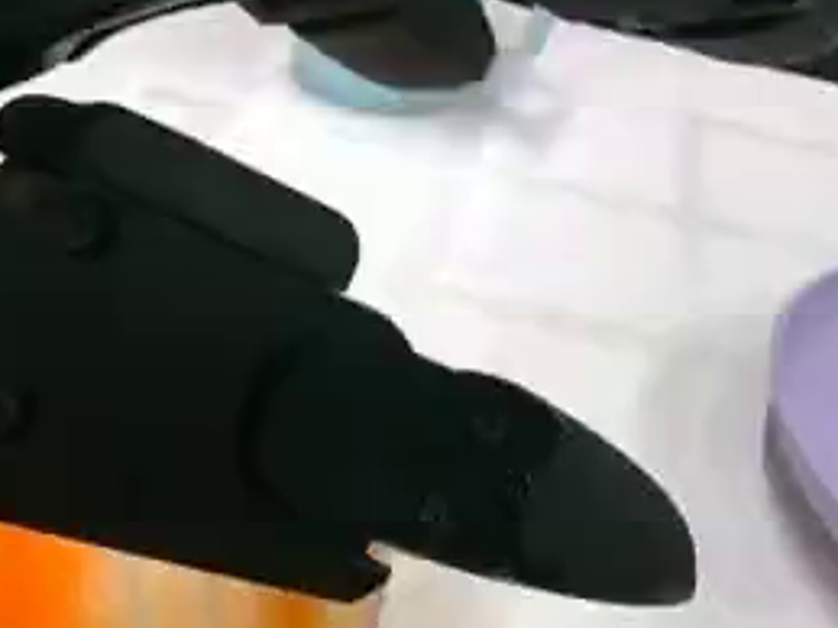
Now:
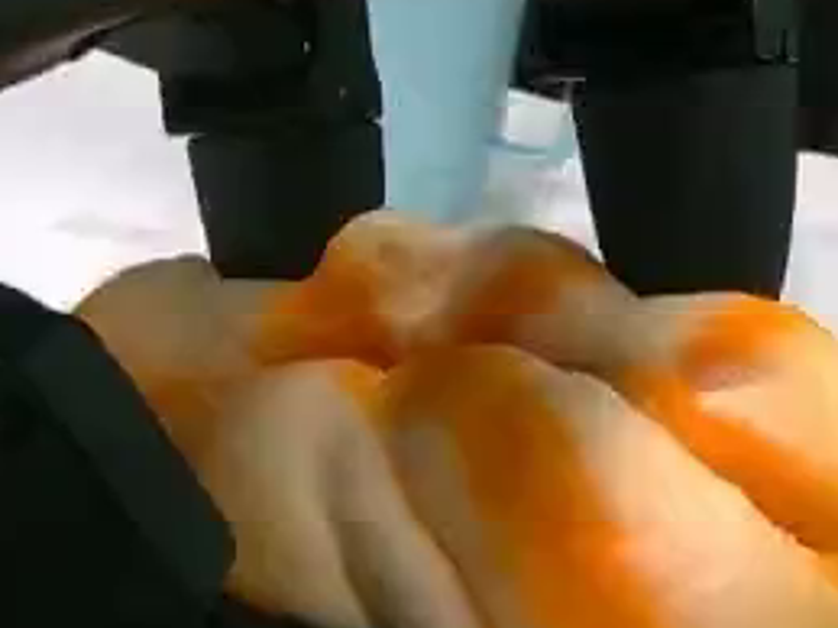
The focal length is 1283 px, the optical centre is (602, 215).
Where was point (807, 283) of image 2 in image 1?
[708, 161]
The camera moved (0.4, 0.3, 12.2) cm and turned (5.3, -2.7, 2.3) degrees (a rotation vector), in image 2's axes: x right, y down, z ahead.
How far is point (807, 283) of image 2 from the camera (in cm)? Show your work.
Match in image 1: (708, 161)
Lens distortion: small
Without the rotation = (708, 161) rotated by (-5.3, 2.7, -2.3) degrees = (769, 274)
Parallax in x = 769 − 807 = -38 px
Pixels from centre = 769 − 602 = 167 px
Depth = (focal length × move right − pixels from centre × move ahead) / parallax = (1283 × 0.4 − 167 × 12.2) / (-38) = (513.2 − 2037.4) / (-38) = -1524.2 / (-38) = 40.1 cm
